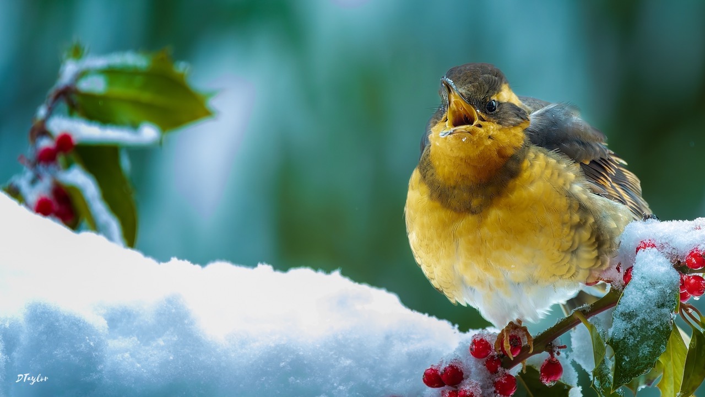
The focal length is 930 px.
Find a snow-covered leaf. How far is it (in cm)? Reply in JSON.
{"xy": [134, 90], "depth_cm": 49.1}
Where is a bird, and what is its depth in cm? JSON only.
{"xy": [514, 198], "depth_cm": 39.8}
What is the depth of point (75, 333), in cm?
31.9
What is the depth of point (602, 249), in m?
0.396
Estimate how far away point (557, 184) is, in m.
0.404
